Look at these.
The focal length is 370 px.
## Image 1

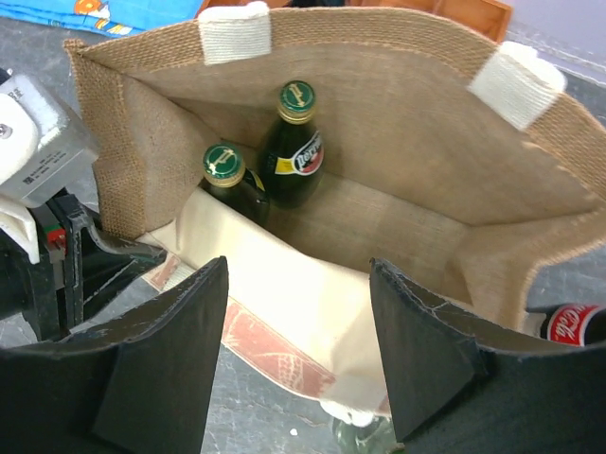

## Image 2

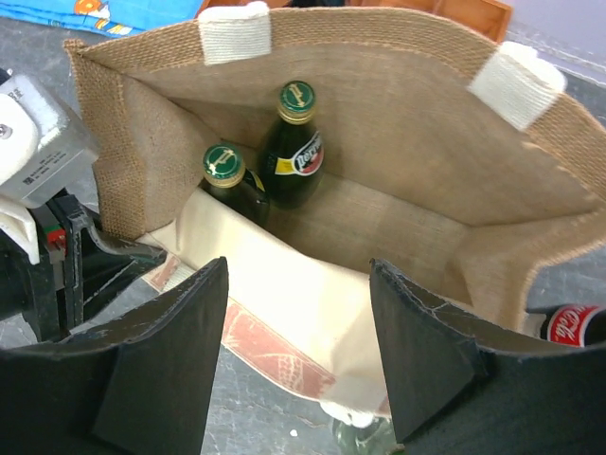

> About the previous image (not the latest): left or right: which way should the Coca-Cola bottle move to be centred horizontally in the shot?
left
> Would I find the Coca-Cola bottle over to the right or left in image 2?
right
